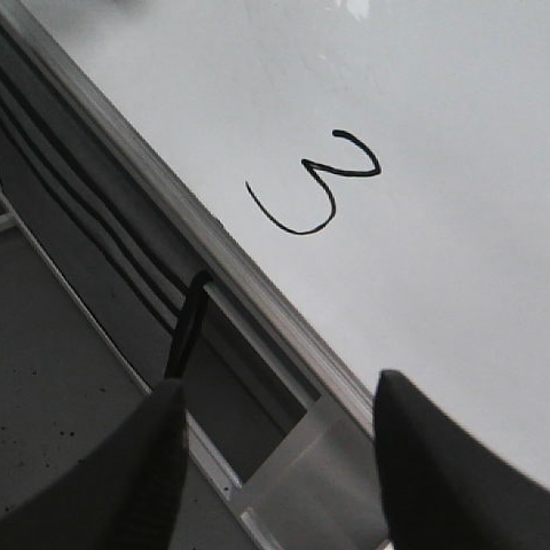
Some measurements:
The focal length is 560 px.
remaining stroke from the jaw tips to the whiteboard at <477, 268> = 0.175 m
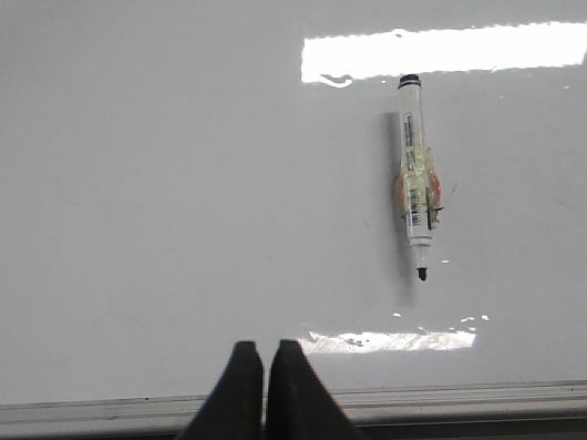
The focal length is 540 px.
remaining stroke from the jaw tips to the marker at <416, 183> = 0.233 m
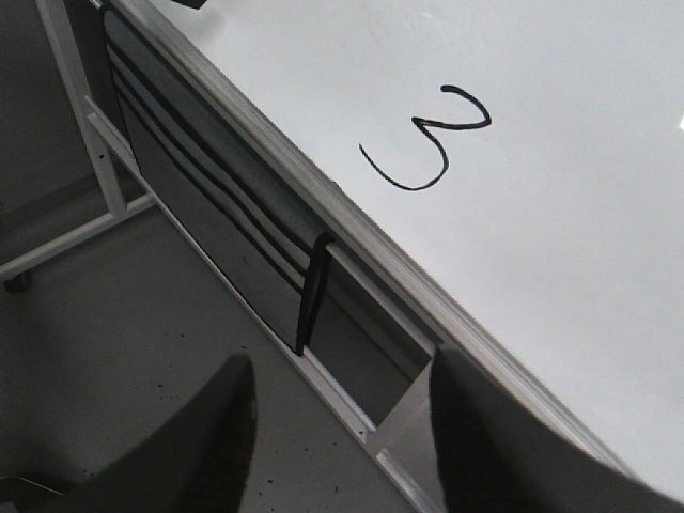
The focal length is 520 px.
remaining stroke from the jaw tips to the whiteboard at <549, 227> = 0.175 m
